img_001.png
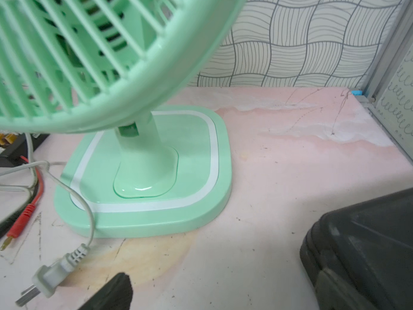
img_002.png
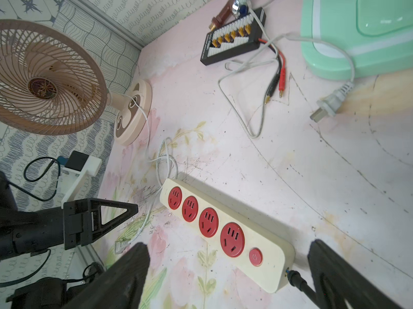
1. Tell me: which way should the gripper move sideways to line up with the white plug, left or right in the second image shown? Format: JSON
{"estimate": "right"}
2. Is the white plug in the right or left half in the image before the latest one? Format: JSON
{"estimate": "left"}
